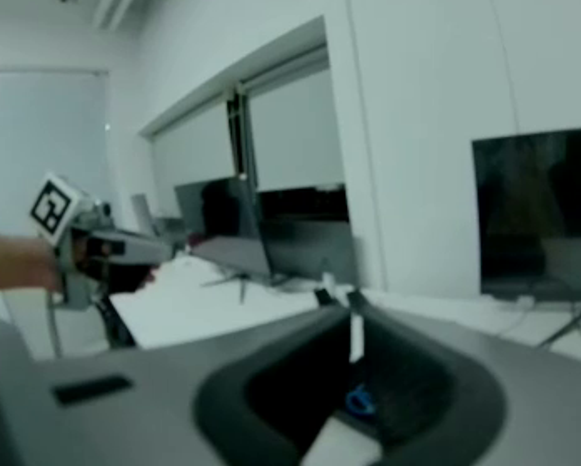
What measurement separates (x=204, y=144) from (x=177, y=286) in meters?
0.981

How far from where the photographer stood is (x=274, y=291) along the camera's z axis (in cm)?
101.7

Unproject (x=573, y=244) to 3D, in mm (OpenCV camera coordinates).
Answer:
(547, 54, 310)

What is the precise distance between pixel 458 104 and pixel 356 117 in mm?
333

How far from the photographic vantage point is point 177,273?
1.471 metres

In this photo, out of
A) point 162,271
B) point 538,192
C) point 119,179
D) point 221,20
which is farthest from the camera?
point 119,179

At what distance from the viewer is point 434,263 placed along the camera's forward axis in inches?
29.40

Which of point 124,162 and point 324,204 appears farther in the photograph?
point 124,162

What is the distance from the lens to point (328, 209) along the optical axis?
1.174 m

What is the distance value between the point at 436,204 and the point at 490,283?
0.309 m

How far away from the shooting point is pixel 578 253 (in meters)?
0.307

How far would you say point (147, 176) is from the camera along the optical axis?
95.40 inches

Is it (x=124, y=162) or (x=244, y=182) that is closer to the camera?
(x=244, y=182)

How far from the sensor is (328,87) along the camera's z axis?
99.8 centimetres

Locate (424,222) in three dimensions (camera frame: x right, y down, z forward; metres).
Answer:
(0.425, -0.022, 0.731)

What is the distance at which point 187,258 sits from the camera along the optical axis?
5.628 feet

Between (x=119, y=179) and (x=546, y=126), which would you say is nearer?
(x=546, y=126)

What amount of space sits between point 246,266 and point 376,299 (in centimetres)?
48.2

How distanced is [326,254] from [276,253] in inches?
10.52

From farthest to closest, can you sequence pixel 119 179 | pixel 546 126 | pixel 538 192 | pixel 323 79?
pixel 119 179
pixel 323 79
pixel 546 126
pixel 538 192

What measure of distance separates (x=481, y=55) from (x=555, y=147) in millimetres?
407

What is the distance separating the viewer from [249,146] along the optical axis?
142.4 centimetres

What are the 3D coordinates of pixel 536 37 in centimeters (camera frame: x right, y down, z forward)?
(65.0, -52.1, 34.2)
